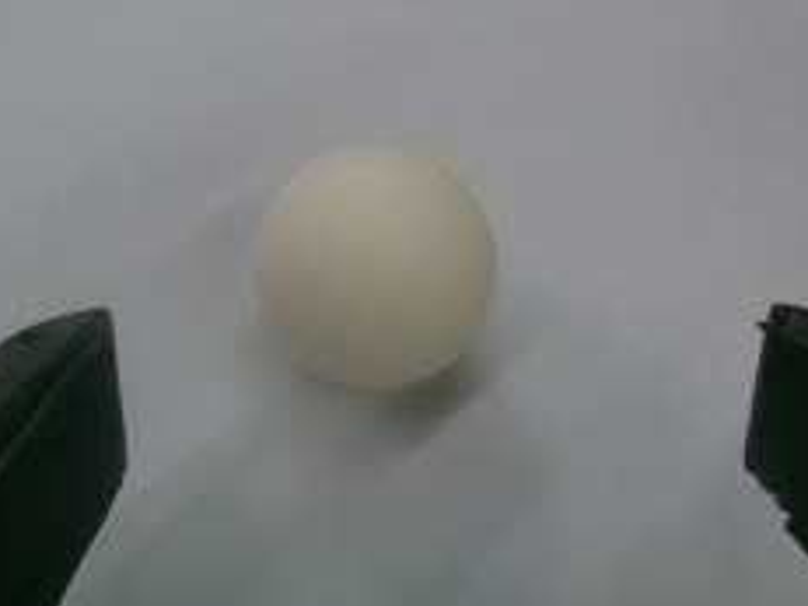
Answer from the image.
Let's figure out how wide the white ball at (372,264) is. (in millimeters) 37
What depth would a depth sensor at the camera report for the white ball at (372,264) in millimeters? 109
